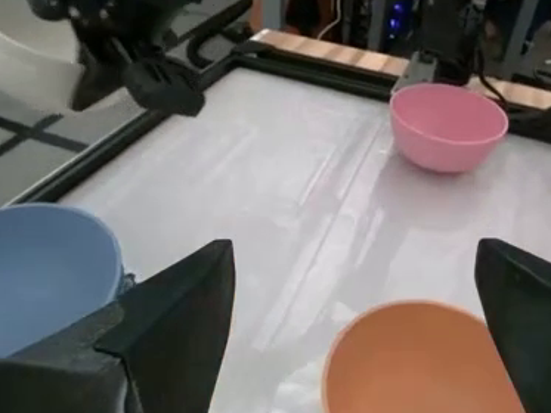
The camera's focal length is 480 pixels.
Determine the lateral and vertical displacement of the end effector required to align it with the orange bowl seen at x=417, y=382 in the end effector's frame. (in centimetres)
7.5 to the right; 22.9 down
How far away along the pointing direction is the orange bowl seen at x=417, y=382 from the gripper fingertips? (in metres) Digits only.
0.211
